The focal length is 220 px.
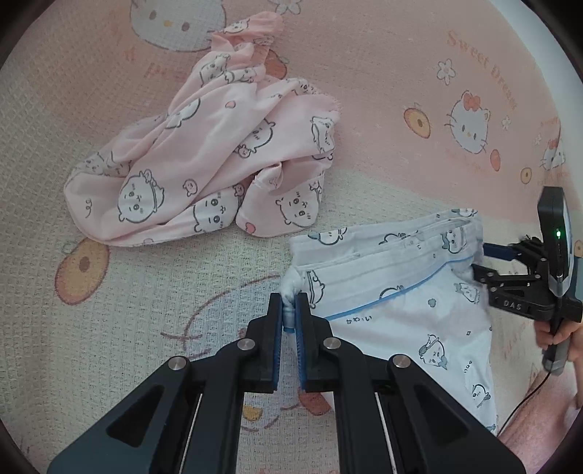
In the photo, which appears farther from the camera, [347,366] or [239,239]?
[239,239]

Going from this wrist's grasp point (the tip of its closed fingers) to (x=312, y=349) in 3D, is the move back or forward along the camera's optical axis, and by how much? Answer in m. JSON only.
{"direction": "back", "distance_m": 0.052}

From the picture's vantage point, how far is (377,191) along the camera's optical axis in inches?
7.82

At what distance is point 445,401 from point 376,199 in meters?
0.178

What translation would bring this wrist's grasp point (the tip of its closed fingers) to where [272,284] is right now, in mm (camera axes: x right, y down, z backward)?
(-10, -8, -11)

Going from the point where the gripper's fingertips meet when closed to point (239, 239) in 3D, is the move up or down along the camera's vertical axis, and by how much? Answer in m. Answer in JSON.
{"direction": "up", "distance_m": 0.037}

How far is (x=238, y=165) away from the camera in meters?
0.138

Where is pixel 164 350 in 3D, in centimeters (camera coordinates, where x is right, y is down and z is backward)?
(-7.5, 6.5, -10.9)

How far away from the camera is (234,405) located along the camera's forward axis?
5.2 cm

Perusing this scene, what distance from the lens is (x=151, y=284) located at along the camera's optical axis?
122 millimetres

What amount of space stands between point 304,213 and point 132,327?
0.469ft

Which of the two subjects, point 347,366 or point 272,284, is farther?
point 272,284

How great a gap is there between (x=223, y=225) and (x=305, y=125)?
96mm

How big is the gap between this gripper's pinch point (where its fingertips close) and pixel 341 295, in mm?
42

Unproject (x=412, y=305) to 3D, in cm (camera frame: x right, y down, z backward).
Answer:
(10.1, 5.1, -15.9)

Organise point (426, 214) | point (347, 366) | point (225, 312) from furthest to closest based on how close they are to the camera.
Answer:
point (426, 214), point (225, 312), point (347, 366)

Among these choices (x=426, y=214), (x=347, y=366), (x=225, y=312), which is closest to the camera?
(x=347, y=366)

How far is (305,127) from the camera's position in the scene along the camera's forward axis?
0.500ft

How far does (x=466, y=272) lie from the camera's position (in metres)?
0.184

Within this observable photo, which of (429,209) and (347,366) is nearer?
(347,366)

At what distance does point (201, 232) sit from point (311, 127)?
0.362 ft

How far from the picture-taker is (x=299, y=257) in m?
0.150

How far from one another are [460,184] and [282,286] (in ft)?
1.012

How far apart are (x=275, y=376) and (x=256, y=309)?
6.7 centimetres

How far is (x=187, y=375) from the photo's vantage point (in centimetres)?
6.0

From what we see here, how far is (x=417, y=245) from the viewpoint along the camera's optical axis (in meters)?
0.180

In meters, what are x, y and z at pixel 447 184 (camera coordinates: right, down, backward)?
(0.215, -0.079, -0.243)
